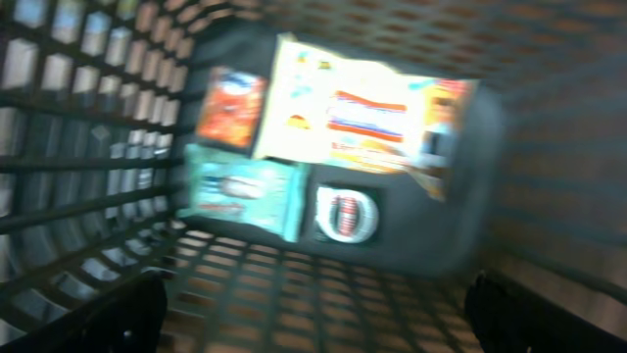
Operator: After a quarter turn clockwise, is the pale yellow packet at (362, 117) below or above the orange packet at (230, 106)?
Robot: below
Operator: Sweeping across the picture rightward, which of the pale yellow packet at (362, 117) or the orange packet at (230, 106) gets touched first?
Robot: the orange packet
